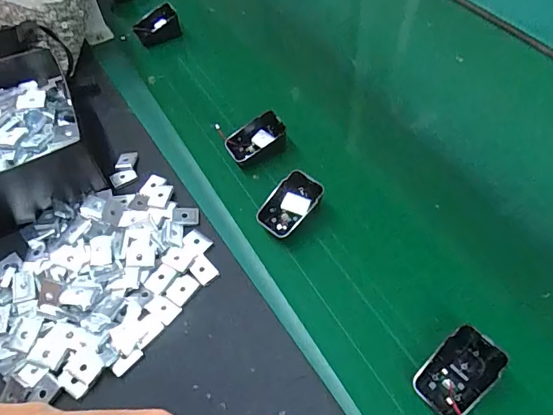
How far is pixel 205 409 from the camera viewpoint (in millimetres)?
358

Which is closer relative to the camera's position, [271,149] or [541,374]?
[541,374]

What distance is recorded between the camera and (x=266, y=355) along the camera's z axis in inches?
15.05

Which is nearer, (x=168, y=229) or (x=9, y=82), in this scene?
(x=168, y=229)

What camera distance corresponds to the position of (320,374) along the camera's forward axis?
14.63 inches

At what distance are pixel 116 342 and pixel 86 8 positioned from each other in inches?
19.80

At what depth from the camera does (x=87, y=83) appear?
589 mm

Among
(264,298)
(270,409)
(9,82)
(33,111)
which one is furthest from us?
(9,82)

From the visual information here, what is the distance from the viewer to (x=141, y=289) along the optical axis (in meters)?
0.418

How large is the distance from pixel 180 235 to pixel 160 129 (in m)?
0.180

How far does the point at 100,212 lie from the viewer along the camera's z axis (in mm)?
459

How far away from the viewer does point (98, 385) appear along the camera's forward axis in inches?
14.65

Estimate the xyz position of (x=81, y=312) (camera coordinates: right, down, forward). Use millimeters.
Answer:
(-174, 94, 397)

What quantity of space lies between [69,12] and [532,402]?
0.681m

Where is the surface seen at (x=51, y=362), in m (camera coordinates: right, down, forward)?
(-0.192, 0.132, 0.378)

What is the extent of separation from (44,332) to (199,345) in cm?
13.6

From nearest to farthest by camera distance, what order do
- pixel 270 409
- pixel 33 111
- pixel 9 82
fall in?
pixel 270 409, pixel 33 111, pixel 9 82

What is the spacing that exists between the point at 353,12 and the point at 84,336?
849 mm

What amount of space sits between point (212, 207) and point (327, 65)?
0.730m

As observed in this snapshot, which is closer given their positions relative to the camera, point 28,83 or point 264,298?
point 264,298

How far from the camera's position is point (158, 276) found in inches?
16.64

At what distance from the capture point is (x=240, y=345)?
389 millimetres

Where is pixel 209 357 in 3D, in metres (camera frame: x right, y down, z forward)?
(-0.058, 0.130, 0.386)
